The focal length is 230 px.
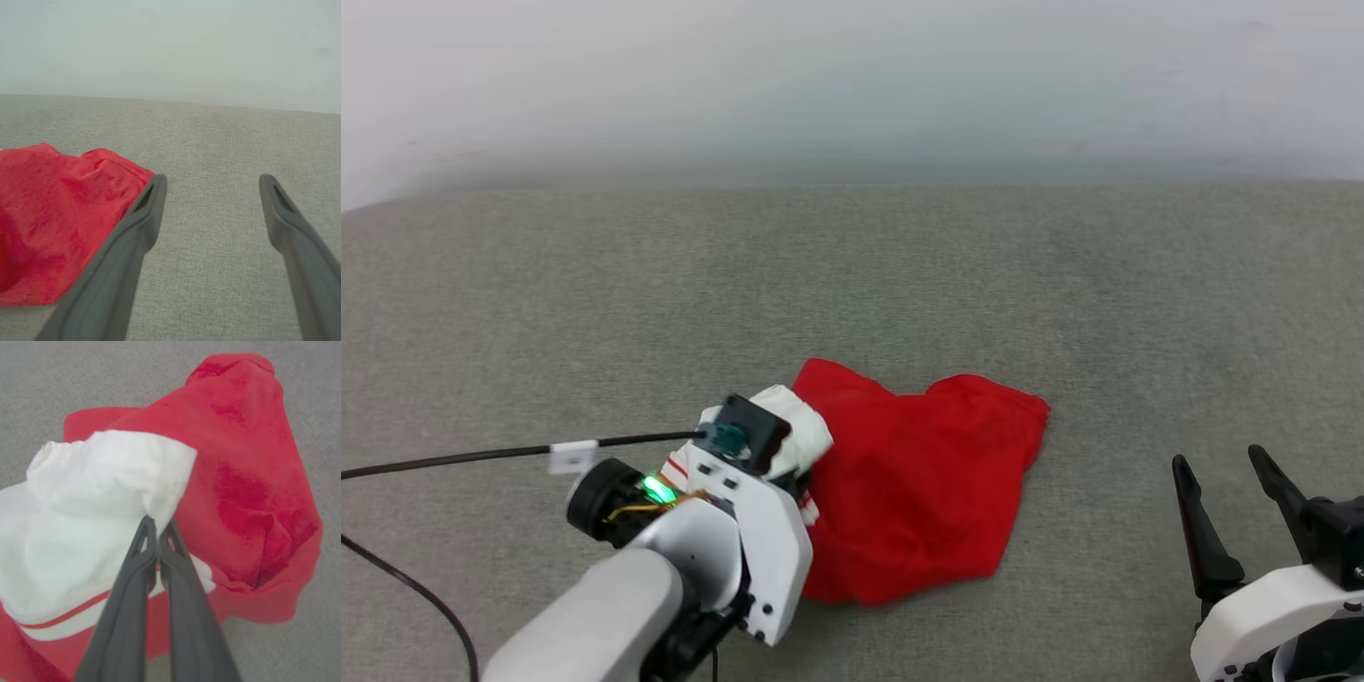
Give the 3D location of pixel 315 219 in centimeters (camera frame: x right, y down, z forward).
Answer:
(14.5, 5.0, 21.4)

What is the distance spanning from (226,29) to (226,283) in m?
0.521

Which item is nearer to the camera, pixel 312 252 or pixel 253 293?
pixel 312 252

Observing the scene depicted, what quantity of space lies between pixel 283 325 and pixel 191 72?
0.562 meters

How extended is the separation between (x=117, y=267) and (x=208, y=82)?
58.8cm

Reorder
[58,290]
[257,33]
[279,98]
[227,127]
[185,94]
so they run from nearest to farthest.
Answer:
[58,290], [227,127], [257,33], [279,98], [185,94]

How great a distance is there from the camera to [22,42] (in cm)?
67.9

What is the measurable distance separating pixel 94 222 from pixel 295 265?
195 mm

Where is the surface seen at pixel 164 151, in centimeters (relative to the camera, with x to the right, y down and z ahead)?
(-0.8, -2.7, 32.0)

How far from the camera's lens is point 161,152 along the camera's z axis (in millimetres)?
317

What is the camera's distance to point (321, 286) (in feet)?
0.181

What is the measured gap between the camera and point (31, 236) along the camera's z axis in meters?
0.213

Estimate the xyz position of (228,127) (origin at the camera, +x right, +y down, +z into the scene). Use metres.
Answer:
(0.091, -0.069, 0.357)

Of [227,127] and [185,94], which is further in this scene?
[185,94]

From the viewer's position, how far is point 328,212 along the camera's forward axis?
0.716ft

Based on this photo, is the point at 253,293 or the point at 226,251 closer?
the point at 253,293

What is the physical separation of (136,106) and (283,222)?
1.348 ft

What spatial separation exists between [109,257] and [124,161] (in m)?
0.181

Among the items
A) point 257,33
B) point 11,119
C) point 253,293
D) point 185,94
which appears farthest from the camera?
point 185,94

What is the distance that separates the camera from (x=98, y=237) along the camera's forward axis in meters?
0.220

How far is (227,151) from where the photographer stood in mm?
305

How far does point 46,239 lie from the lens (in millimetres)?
214

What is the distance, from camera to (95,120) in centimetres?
40.4
